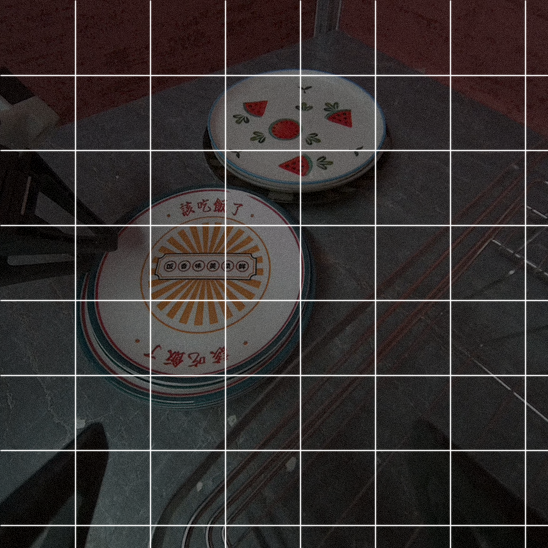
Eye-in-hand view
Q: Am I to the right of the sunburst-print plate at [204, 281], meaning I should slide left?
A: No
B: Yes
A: B
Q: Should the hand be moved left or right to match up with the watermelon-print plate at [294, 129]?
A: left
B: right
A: B
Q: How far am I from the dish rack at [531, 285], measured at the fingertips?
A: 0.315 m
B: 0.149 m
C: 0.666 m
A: A
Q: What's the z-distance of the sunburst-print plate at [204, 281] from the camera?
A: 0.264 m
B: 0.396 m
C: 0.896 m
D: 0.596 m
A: A
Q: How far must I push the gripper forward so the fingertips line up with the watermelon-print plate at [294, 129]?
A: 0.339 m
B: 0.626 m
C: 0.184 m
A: A
